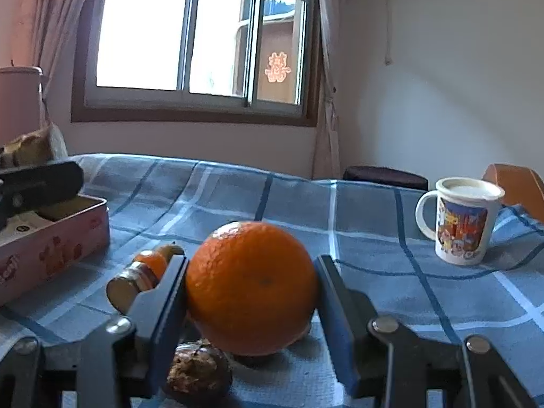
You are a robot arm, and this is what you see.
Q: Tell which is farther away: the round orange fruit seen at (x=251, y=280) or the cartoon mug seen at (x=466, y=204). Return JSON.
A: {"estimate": "cartoon mug"}
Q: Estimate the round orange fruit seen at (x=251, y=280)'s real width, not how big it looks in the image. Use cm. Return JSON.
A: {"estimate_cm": 4.2}
